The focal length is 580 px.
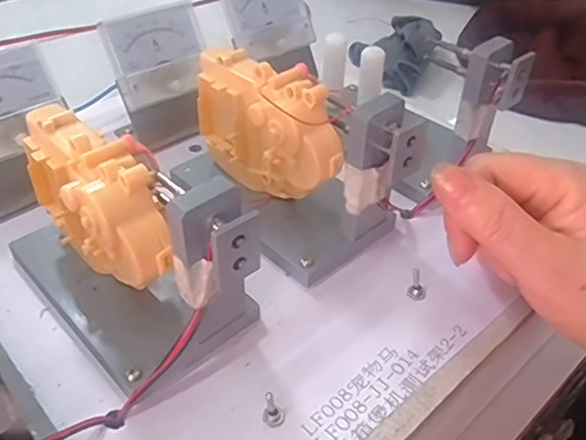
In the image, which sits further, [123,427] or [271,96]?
[271,96]

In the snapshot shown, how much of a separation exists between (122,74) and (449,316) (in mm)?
236

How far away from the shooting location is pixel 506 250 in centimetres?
24.3

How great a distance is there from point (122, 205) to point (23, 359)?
9.1cm

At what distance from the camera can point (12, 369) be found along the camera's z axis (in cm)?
25.2

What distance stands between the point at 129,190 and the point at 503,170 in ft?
0.521

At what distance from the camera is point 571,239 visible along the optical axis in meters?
0.246

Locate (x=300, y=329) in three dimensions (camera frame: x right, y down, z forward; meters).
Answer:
(0.003, 0.051, 0.273)

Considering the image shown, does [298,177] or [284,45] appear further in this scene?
[284,45]

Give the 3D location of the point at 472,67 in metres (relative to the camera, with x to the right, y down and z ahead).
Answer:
(0.098, -0.083, 0.321)

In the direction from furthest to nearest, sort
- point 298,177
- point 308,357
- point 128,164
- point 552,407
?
point 552,407
point 298,177
point 308,357
point 128,164

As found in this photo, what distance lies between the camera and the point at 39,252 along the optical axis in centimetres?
29.7

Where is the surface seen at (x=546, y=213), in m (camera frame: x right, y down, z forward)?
(0.108, -0.003, 0.252)

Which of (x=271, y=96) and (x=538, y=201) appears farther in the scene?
(x=271, y=96)

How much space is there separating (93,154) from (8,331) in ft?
0.326

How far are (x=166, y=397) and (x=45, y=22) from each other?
25.39 inches

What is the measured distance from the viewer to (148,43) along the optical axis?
37.1 centimetres

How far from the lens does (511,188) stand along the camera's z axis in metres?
0.255

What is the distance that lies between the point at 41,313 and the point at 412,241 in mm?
194

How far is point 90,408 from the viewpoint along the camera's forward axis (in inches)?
9.33

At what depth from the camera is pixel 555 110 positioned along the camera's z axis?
0.560 metres

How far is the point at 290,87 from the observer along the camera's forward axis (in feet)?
0.919

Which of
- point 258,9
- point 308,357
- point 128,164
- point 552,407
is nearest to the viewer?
point 128,164
